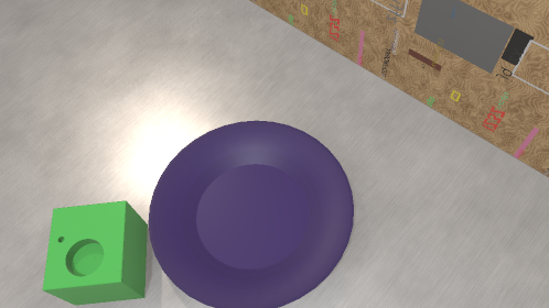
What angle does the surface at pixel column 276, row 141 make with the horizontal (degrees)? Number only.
22
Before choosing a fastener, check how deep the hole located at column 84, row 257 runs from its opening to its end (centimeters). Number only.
1
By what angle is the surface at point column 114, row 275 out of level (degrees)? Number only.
0
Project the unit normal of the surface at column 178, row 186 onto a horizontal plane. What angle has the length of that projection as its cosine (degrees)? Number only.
68
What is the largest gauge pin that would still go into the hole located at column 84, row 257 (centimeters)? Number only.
3
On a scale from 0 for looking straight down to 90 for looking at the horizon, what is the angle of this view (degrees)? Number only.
29
